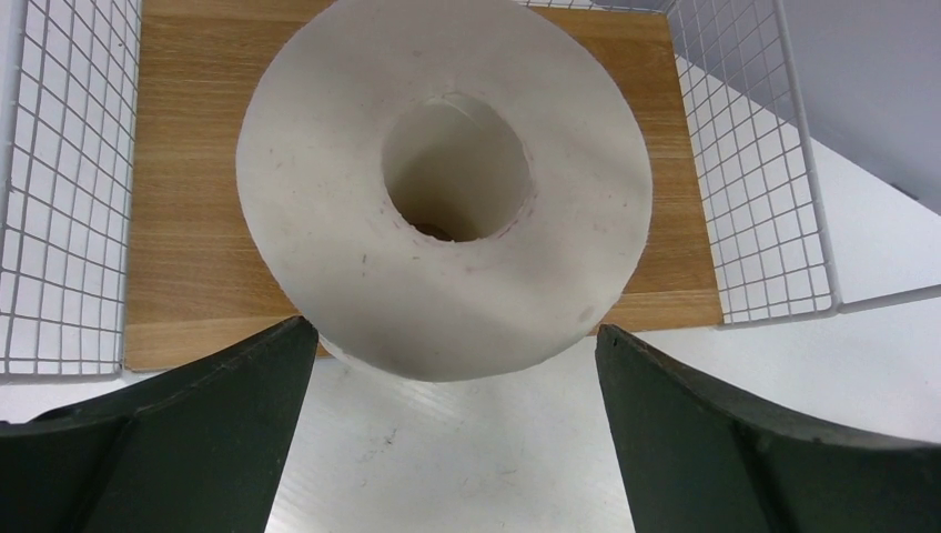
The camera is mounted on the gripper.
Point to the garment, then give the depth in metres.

No garment in view

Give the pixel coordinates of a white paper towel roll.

(444, 278)

